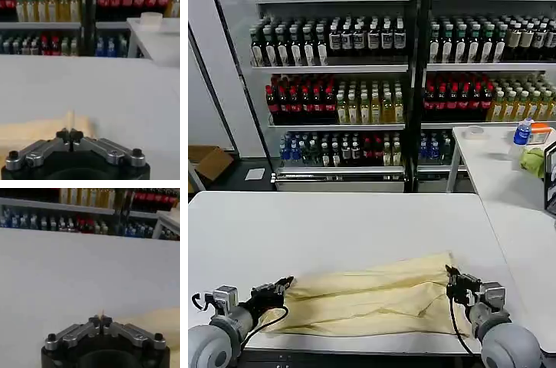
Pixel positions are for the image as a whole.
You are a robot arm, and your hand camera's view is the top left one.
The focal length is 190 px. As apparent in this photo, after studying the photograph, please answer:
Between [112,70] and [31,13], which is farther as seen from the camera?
[31,13]

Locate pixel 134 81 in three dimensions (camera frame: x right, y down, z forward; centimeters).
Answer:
(10.6, -2.0, 47.1)

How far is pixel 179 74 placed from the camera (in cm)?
51.5

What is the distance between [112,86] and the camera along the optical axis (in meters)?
0.447

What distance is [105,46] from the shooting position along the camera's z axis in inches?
54.28

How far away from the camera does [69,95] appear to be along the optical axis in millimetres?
405

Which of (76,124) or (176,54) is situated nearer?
(76,124)

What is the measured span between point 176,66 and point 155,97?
0.631 feet

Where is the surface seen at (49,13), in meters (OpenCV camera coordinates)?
(-0.268, -0.505, 1.227)

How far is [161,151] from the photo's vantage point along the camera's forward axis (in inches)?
11.48

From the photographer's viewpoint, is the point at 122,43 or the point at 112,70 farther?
the point at 122,43

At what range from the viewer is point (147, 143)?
302 mm

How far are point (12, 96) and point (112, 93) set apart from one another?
21.8 centimetres

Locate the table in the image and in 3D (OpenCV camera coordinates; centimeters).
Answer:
(51, 83), at (-9.2, -1.5, 44.4)

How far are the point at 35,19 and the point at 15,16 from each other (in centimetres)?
15.2

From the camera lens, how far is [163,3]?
4.005 ft

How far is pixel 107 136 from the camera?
0.309 m

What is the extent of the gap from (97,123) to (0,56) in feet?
1.354
